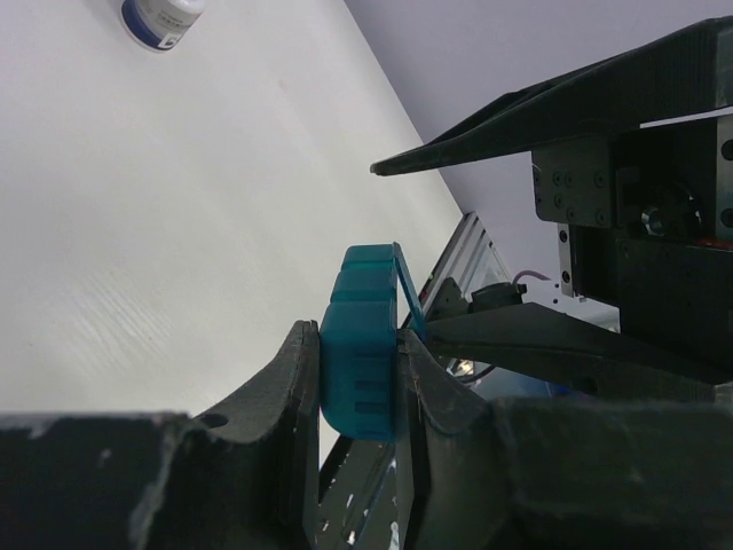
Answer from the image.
> 30 cm — is pixel x=557, y=72 closer than that to the camera?
nope
> What's the distance from my viewpoint to pixel x=439, y=254? A rough figure will do. Tell me briefly.
It's 72 cm away.
> What distance is pixel x=297, y=26 from the camera at? A rough figure will do. Tell me briefly.
It's 59 cm away.
